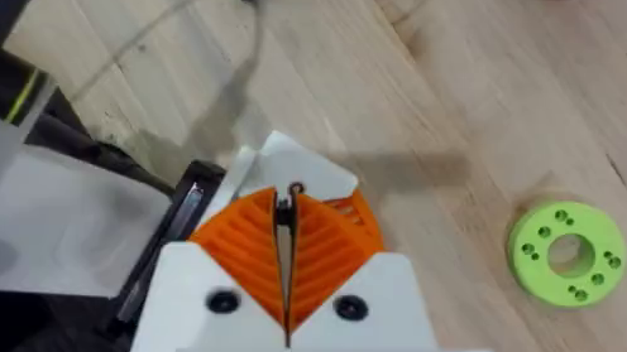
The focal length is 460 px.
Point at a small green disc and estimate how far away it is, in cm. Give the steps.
Position in the image: (573, 287)
Edges: (510, 254), (626, 254)
Apparent size = 626 − 510 = 116 px
Actual size ≈ 9.2 cm
Depth = focal length × actual size / apparent size = 460 × 9.2 / 116 = 36.5 cm
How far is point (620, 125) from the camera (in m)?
0.40
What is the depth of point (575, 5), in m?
0.40
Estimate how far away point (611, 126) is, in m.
0.40
